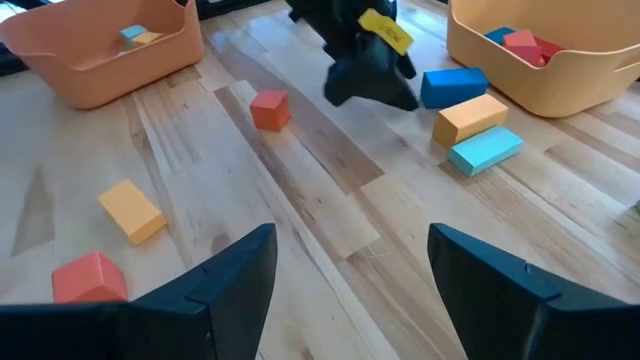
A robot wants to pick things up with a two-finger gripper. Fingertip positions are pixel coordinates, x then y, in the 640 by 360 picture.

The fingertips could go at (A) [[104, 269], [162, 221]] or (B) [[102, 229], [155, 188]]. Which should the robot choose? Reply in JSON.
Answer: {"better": "B", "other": "finger_hits_object"}

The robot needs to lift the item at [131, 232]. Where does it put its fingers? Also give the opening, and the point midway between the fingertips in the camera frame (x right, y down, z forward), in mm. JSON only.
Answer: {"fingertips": [[106, 233], [162, 195]], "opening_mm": 52, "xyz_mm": [-163, 28, 276]}

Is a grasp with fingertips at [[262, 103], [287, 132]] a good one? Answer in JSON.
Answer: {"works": true}

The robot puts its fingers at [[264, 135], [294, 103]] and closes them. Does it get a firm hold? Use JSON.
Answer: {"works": true}

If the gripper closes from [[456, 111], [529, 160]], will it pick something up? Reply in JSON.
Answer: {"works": true}

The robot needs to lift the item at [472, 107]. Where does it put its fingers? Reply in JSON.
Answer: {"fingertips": [[437, 156], [510, 126]]}

